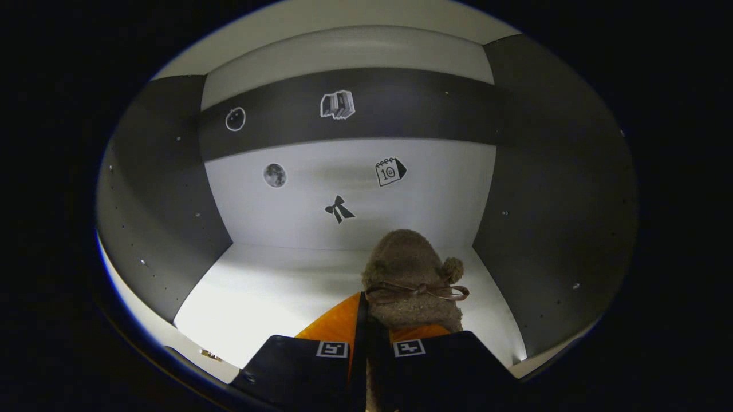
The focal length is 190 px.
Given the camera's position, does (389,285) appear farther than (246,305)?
No

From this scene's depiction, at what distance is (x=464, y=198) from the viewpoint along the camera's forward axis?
0.263 metres

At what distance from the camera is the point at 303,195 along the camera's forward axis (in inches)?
10.52

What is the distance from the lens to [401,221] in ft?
0.936

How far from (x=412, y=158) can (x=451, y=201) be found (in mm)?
100

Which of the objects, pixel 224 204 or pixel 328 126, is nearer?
pixel 328 126

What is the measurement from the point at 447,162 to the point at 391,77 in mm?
159

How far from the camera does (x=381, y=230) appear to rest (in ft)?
0.966

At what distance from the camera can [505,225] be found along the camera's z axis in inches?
8.10

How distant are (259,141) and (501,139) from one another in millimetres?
359

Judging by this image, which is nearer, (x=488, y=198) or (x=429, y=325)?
(x=429, y=325)

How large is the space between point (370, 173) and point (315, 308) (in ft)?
0.723

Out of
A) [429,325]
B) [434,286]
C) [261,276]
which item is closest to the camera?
[429,325]

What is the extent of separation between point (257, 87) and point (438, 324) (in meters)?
0.370

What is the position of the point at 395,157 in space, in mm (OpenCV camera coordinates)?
(39, -82, 237)

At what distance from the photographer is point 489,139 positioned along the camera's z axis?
0.697 ft

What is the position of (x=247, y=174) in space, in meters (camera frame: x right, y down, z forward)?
(-0.196, -0.066, 0.249)

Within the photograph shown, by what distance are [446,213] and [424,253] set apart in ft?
0.509

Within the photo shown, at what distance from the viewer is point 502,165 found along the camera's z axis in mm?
206

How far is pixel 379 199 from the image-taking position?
0.880 feet

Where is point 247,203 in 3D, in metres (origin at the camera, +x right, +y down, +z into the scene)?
(-0.213, -0.014, 0.274)

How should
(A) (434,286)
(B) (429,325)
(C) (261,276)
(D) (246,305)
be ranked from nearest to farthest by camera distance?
1. (B) (429,325)
2. (A) (434,286)
3. (D) (246,305)
4. (C) (261,276)

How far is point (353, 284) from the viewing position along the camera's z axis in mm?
242
